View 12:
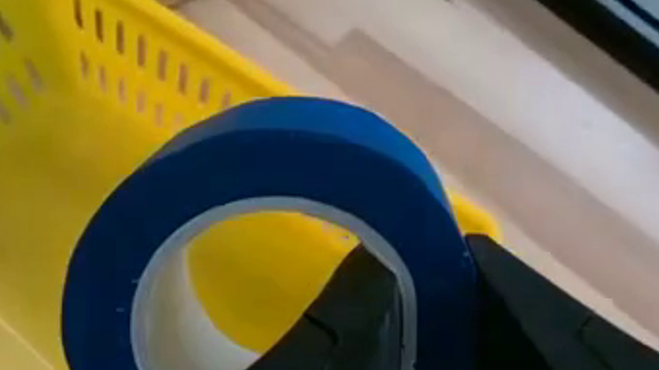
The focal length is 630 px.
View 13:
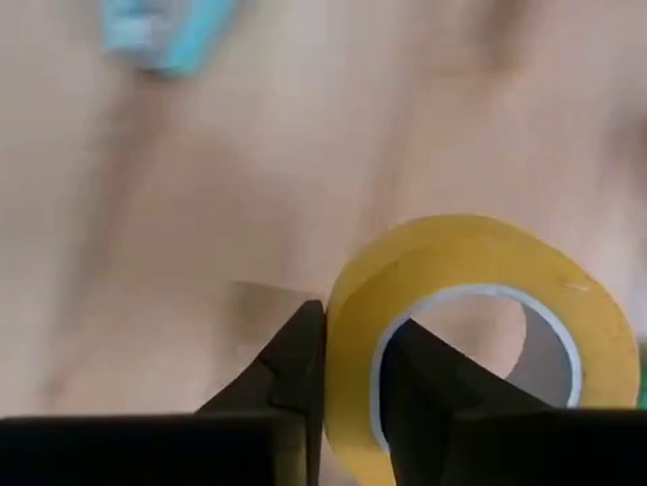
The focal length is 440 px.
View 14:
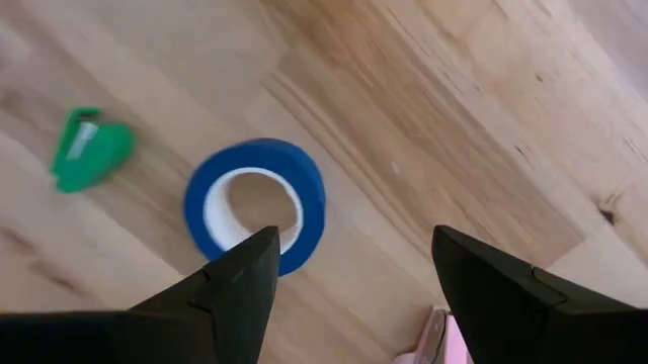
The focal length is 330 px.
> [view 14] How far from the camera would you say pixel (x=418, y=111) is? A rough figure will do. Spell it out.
fifteen centimetres
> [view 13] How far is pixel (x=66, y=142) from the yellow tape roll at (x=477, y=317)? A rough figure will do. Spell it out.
fourteen centimetres
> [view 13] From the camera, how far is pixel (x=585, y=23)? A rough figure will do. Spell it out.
fifteen centimetres
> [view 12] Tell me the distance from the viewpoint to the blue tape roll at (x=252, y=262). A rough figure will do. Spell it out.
twenty centimetres
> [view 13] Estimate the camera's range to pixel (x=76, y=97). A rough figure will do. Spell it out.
thirteen centimetres
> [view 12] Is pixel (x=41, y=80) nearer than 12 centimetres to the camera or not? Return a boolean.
false
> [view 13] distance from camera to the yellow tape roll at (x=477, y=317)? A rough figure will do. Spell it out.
fifteen centimetres
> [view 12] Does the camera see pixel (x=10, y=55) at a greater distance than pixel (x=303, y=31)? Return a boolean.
false
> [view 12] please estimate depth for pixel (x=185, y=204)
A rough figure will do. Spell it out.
nine centimetres
